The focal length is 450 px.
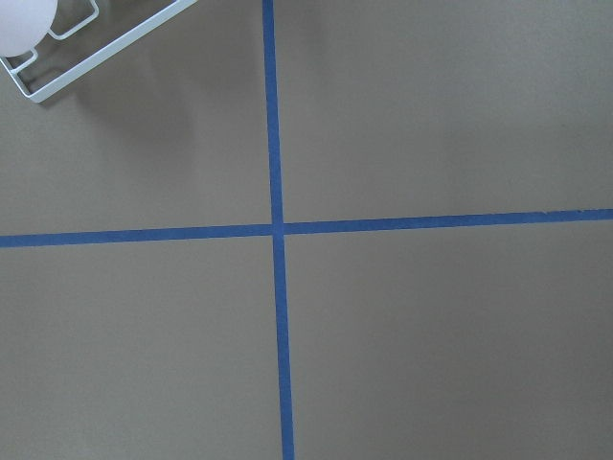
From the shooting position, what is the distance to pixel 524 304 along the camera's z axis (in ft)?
1.267

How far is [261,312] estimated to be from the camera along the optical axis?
1.255 ft

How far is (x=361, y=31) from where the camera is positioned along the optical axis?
399 millimetres

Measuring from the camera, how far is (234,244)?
385 millimetres

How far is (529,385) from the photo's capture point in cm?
38.2

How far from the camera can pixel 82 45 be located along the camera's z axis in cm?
39.2

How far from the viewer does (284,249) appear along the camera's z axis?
1.267 feet

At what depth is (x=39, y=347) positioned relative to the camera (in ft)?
1.238

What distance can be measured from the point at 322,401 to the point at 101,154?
0.286m

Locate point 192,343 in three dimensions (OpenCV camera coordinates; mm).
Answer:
(-97, 95, 380)

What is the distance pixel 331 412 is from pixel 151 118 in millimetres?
298

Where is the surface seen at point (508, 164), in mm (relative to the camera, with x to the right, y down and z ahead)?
(178, -60, 393)

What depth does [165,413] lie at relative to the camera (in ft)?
1.233

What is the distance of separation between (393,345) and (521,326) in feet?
0.370

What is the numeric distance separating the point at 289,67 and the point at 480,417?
0.346m

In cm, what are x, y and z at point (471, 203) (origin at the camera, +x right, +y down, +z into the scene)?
(14.4, -2.5, 39.1)

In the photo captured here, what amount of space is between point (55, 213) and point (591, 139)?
47.6cm

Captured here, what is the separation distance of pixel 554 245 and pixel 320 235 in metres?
0.205
